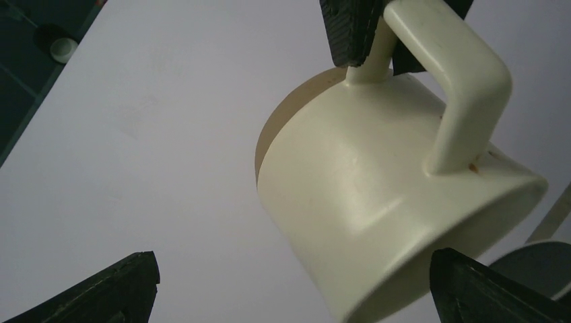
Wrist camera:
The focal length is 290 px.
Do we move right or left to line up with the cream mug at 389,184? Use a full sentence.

The cream mug at 389,184 lies to the gripper's right.

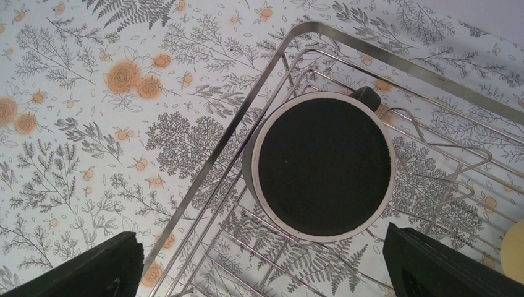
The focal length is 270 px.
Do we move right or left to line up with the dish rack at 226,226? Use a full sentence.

The dish rack at 226,226 lies to the gripper's left.

